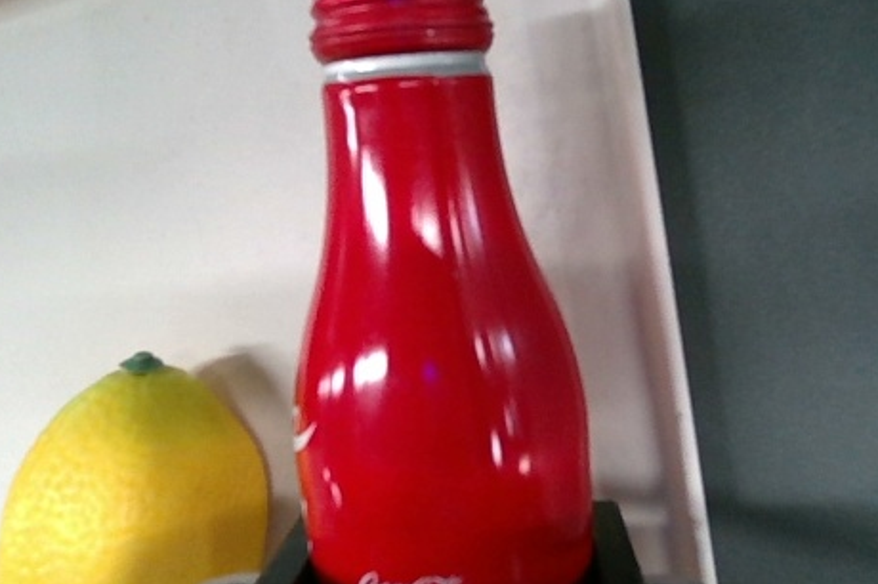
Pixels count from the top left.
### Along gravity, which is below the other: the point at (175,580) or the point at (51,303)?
The point at (51,303).

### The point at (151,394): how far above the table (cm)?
About 3.6 centimetres.

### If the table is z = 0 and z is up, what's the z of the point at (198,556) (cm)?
About 4.1 centimetres.

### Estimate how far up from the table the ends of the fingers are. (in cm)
About 2.4 centimetres.

